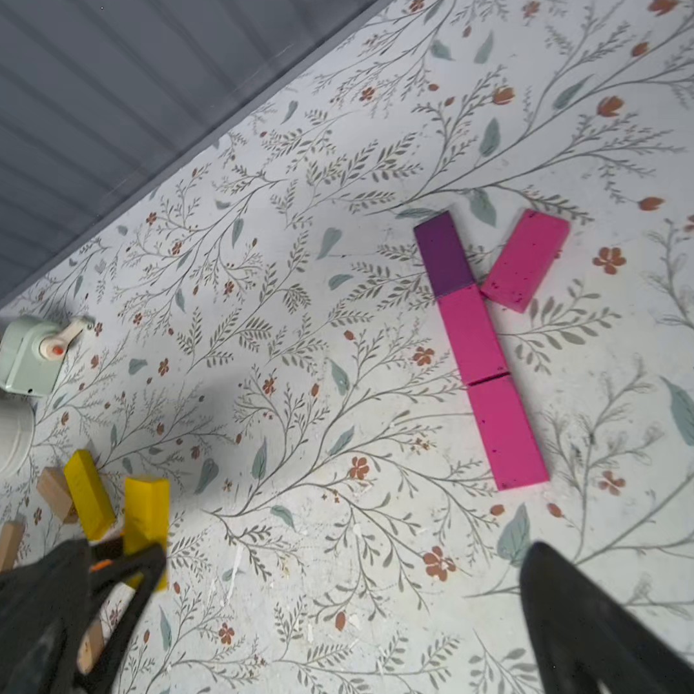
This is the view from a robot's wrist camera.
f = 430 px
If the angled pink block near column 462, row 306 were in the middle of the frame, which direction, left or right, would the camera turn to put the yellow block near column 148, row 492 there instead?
left
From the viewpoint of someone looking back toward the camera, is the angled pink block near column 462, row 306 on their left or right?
left
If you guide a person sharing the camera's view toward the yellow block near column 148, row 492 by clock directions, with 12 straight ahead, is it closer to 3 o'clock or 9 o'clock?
9 o'clock
